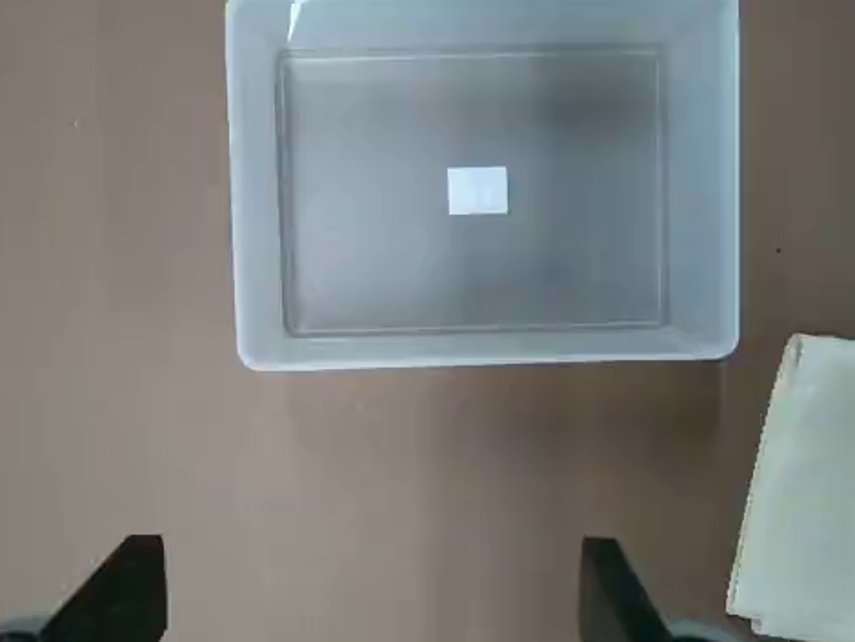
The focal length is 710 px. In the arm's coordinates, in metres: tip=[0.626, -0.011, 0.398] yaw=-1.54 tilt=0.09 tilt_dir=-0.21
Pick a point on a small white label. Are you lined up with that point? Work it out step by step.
Small white label: pixel (477, 190)
Where the gripper would land: (401, 364)
Offset right in the picture ~ 0.059 m
Offset up in the picture ~ 0.135 m
Picture right, in the arm's axes = (cos(yaw), sin(yaw)) = (cos(-1.54), sin(-1.54)) = (0.031, -1.000)
Picture up, in the arm's axes = (-sin(yaw), cos(yaw)) = (1.000, 0.031)
Move = offset right * picture right + offset up * picture up = 0.059 * (0.031, -1.000) + 0.135 * (1.000, 0.031) = (0.137, -0.055) m
New position = tip + move = (0.626, -0.011) + (0.137, -0.055) = (0.763, -0.066) m
Distance to move = sqrt(0.137**2 + (-0.055)**2) = 0.148 m
Lined up (within 0.02 m)? 0.148 >= 0.02, so no
